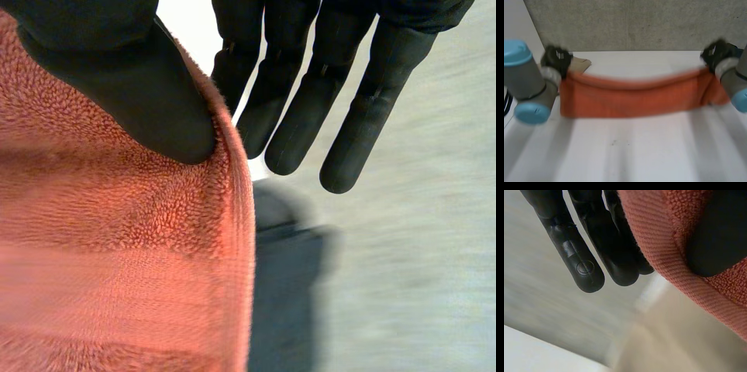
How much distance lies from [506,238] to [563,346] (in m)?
0.319

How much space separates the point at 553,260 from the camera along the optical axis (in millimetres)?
603

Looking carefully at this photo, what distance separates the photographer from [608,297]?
64.8 cm

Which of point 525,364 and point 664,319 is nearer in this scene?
point 664,319

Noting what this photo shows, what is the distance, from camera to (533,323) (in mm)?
633

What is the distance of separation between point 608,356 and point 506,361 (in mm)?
270

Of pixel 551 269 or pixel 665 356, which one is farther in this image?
pixel 551 269

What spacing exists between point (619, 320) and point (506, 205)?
40.4 cm

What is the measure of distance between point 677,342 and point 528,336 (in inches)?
19.17

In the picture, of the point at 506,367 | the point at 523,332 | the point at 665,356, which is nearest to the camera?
the point at 665,356

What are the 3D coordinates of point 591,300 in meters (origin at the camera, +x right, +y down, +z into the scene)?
(-0.093, 0.056, 0.643)

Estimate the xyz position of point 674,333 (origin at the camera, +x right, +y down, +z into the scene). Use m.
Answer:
(0.061, 0.065, 0.273)

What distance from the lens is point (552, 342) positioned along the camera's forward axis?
653 mm

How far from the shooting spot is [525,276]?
602 millimetres

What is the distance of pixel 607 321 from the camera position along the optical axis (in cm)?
66.5

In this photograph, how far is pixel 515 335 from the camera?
1.995ft

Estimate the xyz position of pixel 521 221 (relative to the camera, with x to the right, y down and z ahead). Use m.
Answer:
(-0.248, -0.142, 0.571)

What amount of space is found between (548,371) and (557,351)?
0.233 feet

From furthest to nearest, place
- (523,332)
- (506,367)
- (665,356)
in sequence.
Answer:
(523,332) > (506,367) > (665,356)

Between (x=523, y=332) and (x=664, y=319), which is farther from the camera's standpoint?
(x=523, y=332)

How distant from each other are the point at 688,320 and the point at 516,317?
503 mm

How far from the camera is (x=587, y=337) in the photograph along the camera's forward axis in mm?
667

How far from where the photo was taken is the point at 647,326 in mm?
289
